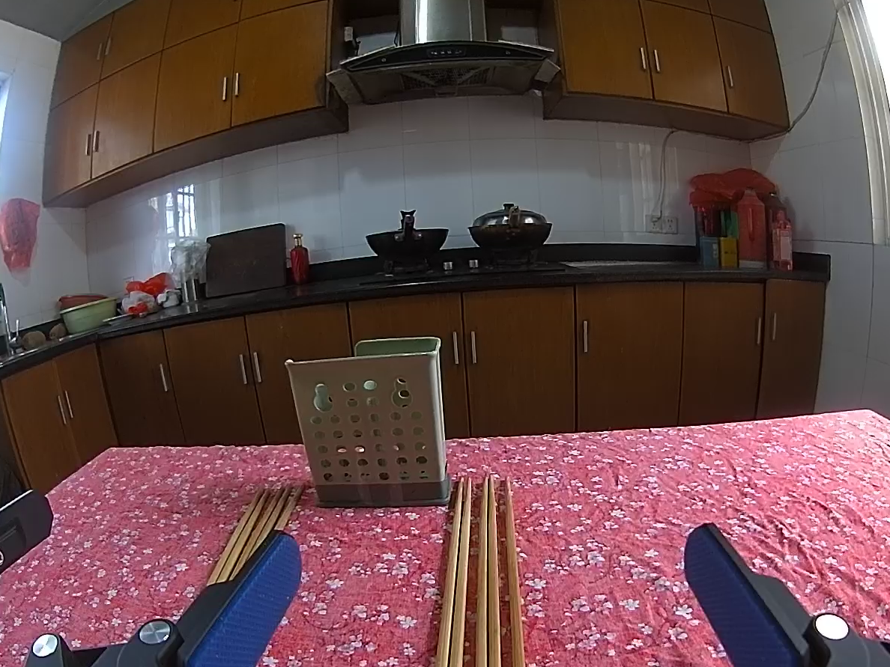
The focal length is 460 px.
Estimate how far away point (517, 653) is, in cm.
24.1
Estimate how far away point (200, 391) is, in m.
1.485
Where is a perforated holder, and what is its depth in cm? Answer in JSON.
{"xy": [371, 415], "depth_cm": 38.9}
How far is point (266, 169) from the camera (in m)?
1.784
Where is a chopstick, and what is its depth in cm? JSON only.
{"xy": [458, 489], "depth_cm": 44.1}
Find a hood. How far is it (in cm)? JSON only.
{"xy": [442, 53], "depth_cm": 133.0}
